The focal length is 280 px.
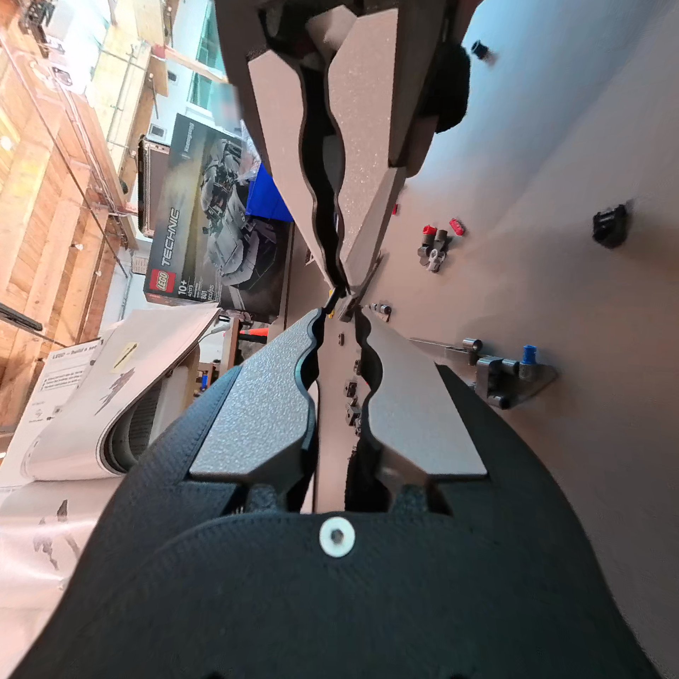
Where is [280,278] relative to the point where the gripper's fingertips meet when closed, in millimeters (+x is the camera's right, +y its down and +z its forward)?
(-135, -125, 504)

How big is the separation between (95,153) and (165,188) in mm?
6542

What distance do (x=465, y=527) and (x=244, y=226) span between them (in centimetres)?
68.1

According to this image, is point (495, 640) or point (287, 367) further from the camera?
point (287, 367)

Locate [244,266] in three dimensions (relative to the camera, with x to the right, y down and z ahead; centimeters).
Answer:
(-20.8, -15.9, 62.1)

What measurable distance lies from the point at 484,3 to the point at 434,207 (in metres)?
0.142

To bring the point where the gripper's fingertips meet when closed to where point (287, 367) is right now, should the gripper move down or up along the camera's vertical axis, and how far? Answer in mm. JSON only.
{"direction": "down", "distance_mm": 25}

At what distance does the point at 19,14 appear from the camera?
303.2 cm

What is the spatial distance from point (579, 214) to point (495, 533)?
144 mm

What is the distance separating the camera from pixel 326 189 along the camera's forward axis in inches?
5.23

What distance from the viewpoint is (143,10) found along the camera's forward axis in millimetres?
4794

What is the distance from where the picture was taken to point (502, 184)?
16.8cm

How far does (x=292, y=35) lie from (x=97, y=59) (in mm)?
7443

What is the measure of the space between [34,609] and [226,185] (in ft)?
2.263

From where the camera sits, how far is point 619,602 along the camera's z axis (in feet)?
0.329

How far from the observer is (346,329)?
32.8cm

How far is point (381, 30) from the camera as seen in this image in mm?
89

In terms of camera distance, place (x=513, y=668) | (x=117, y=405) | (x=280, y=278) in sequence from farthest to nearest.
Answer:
(x=280, y=278) > (x=117, y=405) > (x=513, y=668)

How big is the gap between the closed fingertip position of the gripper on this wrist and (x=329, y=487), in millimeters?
236

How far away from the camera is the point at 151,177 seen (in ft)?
2.607

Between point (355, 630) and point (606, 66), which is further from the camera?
point (606, 66)

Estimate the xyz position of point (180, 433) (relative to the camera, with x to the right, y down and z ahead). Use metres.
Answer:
(-0.040, 0.024, 0.072)

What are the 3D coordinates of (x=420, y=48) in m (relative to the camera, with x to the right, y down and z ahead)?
(0.024, -0.088, 0.086)

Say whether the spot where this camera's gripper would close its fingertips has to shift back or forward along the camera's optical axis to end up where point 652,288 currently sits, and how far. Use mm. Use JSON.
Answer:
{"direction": "back", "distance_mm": 47}

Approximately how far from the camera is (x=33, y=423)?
41.3 cm

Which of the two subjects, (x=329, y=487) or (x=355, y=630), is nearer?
(x=355, y=630)

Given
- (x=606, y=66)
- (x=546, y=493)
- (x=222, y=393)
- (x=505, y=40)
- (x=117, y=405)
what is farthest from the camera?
(x=117, y=405)
